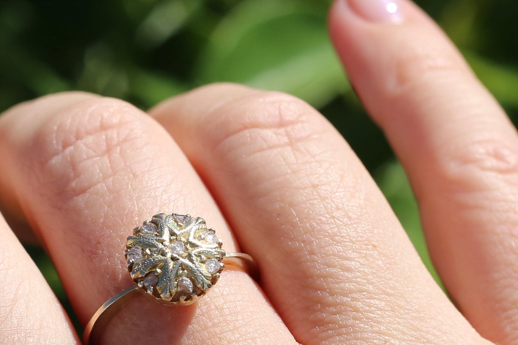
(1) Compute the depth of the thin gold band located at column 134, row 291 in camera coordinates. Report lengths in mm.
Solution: It's roughly 111 millimeters from the lens.
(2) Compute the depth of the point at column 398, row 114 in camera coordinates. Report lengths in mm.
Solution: It's roughly 130 millimeters from the lens.
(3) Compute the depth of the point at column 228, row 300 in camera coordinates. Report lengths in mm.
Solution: It's roughly 112 millimeters from the lens.
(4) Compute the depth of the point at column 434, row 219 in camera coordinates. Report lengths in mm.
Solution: It's roughly 125 millimeters from the lens.
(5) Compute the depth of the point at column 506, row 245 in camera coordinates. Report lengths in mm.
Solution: It's roughly 118 millimeters from the lens.
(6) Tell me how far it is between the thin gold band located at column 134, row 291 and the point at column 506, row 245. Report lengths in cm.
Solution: About 4.3 centimeters.
